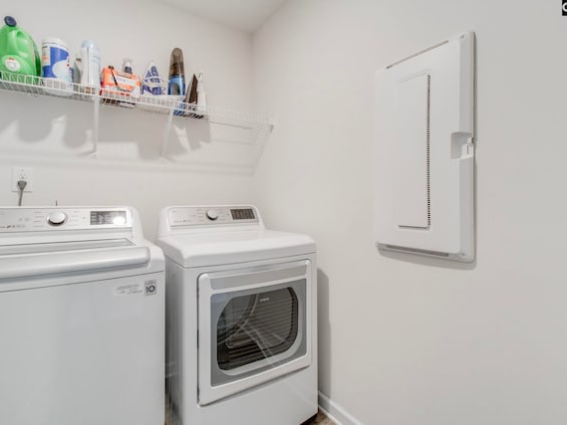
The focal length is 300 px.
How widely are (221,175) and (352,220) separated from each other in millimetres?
1096

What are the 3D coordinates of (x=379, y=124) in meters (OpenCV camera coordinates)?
(0.42, -0.39, 1.32)

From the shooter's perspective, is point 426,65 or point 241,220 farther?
point 241,220

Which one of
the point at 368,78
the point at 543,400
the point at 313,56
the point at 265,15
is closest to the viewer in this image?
the point at 543,400

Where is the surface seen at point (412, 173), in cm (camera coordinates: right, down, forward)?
(51, -15, 119)

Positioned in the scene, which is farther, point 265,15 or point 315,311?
point 265,15

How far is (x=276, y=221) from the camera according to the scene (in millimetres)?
2052

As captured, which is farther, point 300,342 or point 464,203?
point 300,342

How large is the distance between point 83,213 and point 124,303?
0.65 metres

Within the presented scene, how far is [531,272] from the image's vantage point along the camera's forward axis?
3.01 feet

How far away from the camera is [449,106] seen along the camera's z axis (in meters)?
1.06

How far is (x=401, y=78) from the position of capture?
1.22 metres

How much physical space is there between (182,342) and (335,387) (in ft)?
2.96

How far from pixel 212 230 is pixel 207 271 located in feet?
1.86

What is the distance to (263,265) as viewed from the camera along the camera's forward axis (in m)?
1.32

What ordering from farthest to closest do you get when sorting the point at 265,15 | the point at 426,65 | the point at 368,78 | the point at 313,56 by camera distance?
the point at 265,15
the point at 313,56
the point at 368,78
the point at 426,65

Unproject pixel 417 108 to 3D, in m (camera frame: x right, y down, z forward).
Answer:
(0.52, -0.40, 1.17)

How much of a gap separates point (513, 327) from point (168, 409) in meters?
1.47

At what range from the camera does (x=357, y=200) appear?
1458 millimetres

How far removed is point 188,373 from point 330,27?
1.79 m

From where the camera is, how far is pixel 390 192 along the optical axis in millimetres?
1276

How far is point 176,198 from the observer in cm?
197

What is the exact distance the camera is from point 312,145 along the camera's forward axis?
172 centimetres
